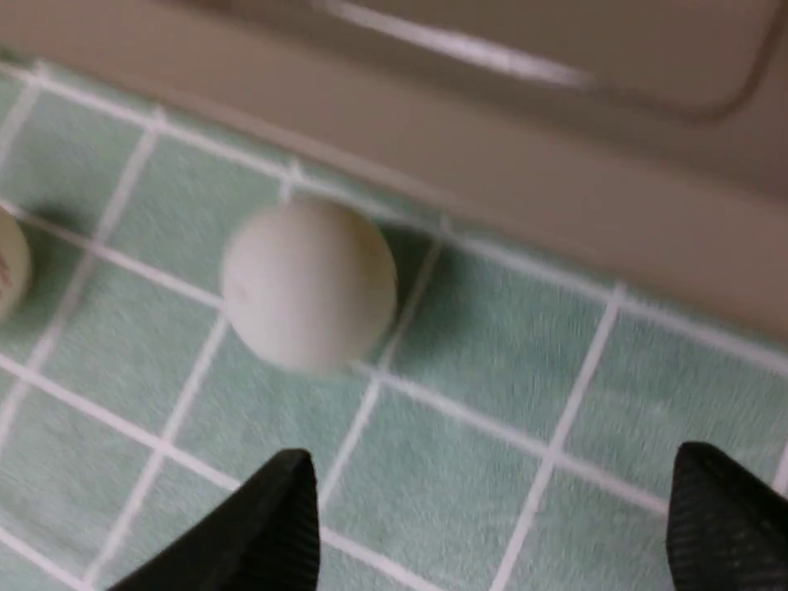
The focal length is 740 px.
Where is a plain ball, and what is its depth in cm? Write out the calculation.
Location: (309, 263)
Edges: (309, 197), (309, 372)
Size in pixels = 372 - 197 = 175 px
Real size ≈ 4.1 cm
Distance from the camera = focal length * real size / size in pixels = 740 * 4.1 / 175 = 17.3 cm
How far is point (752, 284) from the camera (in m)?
0.09
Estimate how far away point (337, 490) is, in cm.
18.4
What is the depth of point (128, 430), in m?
0.20
